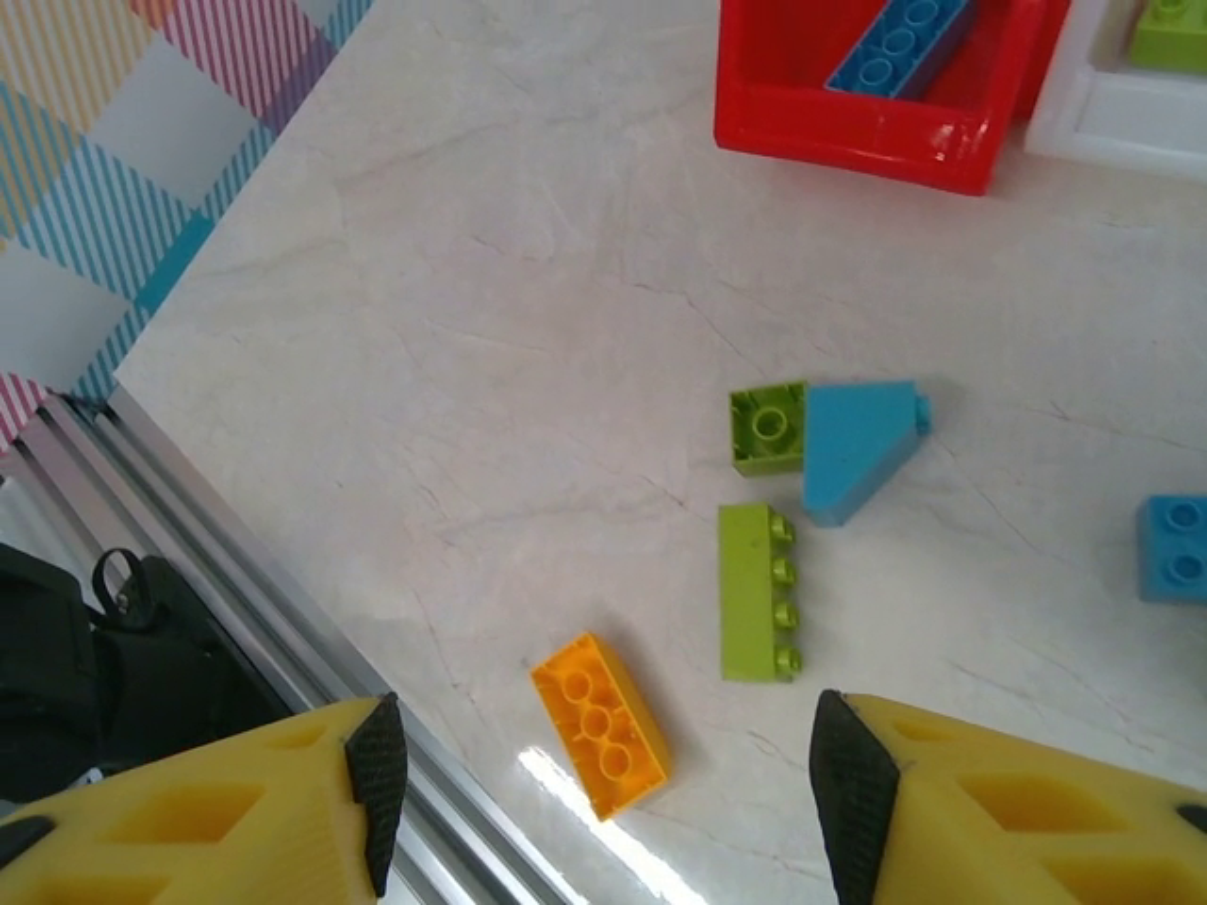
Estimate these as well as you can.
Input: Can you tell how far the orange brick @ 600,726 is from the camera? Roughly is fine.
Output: 29 cm
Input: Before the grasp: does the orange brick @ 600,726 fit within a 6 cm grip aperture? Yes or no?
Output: yes
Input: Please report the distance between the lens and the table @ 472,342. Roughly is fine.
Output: 40 cm
